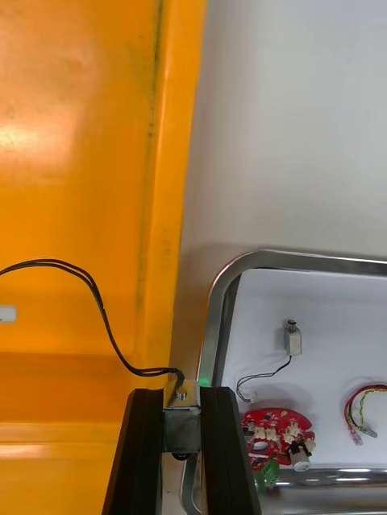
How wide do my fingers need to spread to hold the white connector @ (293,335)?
I'd put it at 0.5 inches.
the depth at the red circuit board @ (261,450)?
Its depth is about 11.6 inches.
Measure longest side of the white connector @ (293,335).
Roughly 1.1 inches at its longest.
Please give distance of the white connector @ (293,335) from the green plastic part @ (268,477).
Around 6.0 inches, point to point.
